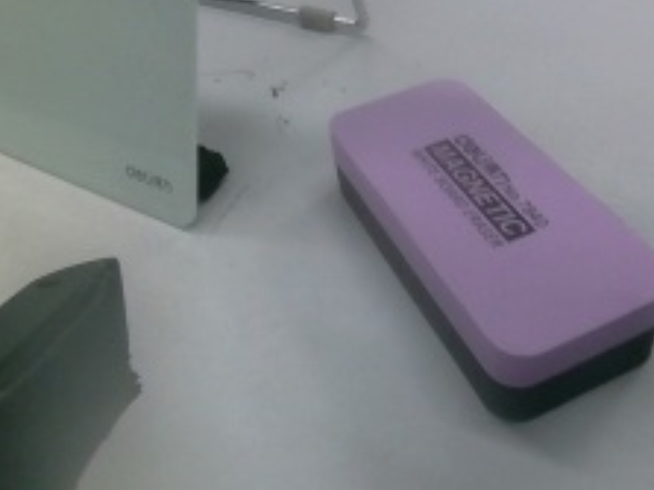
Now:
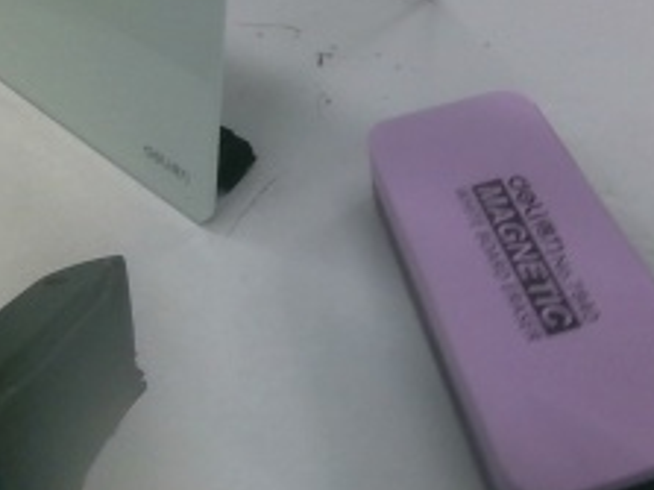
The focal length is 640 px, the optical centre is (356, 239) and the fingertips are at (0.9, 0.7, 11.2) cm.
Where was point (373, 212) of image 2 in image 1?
[340, 196]
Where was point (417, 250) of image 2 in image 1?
[386, 198]
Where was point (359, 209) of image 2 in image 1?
[327, 198]
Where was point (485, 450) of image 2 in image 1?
[468, 338]
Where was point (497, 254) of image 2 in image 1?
[455, 191]
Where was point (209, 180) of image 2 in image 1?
[190, 185]
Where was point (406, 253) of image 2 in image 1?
[376, 206]
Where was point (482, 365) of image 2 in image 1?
[457, 270]
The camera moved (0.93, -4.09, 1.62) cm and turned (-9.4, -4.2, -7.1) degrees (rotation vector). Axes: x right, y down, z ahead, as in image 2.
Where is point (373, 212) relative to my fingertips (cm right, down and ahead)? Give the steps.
Same point in image 1: (340, 196)
Lens distortion: small
Corrected for the turn = (340, 196) rotated by (9.4, 4.2, 7.1) degrees = (399, 90)
Parallax in y = 90 - 212 = -122 px
Pixels from centre = 90 - 239 = -149 px
Depth = (focal length · move down - pixels from centre · move ahead) / parallax = (640 · (-4.09) - (-149) · 1.62) / (-122) = (-2617.6 - (-241.38)) / (-122) = -2376.22 / (-122) = 19.5 cm
Right of the camera = (x - centre x) · depth / focal length = (373 - 356) · 19.5 / 640 = 0.5 cm
Down from the camera = (y - centre y) · depth / focal length = (212 - 239) · 19.5 / 640 = -0.8 cm
Offset = (right, down, depth) - fingertips = (0.5, -0.8, 19.5) - (0.9, 0.7, 11.2) = (-0.4, -1.5, 8.3) cm
Would closing now pinch that exact spot? no
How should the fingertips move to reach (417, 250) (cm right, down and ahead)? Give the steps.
Same point in image 1: (386, 198)
Lens distortion: small
Corrected for the turn = (386, 198) rotated by (9.4, 4.2, 7.1) degrees = (446, 97)
Parallax in y = 97 - 250 = -153 px
Pixels from centre = 97 - 239 = -142 px
Depth = (focal length · move down - pixels from centre · move ahead) / parallax = (640 · (-4.09) - (-142) · 1.62) / (-153) = (-2617.6 - (-230.04)) / (-153) = -2387.56 / (-153) = 15.6 cm
Right of the camera = (x - centre x) · depth / focal length = (417 - 356) · 15.6 / 640 = 1.5 cm
Down from the camera = (y - centre y) · depth / focal length = (250 - 239) · 15.6 / 640 = 0.3 cm
Offset = (right, down, depth) - fingertips = (1.5, 0.3, 15.6) - (0.9, 0.7, 11.2) = (0.6, -0.4, 4.4) cm
Would closing now pinch that exact spot? no
